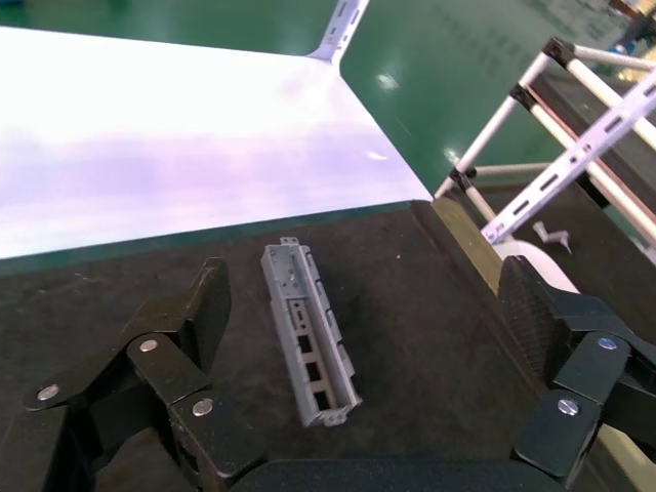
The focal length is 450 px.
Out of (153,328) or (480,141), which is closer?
(153,328)

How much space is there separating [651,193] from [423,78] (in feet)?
5.21

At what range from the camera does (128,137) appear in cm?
52.8

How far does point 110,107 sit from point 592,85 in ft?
2.94

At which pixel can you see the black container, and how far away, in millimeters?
(394, 309), 358 millimeters

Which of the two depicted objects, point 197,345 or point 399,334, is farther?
point 399,334

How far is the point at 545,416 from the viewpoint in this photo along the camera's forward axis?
8.1 cm

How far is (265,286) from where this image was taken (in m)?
0.33

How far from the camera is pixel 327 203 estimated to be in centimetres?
59.2

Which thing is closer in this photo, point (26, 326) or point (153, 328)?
point (153, 328)

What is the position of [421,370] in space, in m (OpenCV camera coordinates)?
(0.070, 0.093, 0.328)

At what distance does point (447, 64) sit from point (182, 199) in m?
2.27

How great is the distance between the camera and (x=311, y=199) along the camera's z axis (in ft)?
1.92

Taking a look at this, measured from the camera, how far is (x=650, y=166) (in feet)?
2.83

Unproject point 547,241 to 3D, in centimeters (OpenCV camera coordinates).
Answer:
(64.2, -1.3, 128.2)

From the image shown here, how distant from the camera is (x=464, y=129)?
82.11 inches

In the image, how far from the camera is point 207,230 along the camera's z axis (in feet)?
1.15

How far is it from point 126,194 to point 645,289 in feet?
4.89

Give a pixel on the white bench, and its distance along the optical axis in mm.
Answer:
(108, 133), 520 mm
